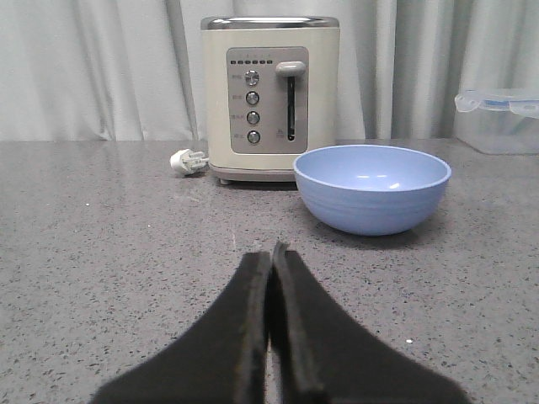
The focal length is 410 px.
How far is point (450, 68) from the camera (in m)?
0.689
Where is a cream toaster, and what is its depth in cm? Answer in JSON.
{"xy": [271, 96], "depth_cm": 41.9}
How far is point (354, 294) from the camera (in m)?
0.275
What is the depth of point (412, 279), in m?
0.291
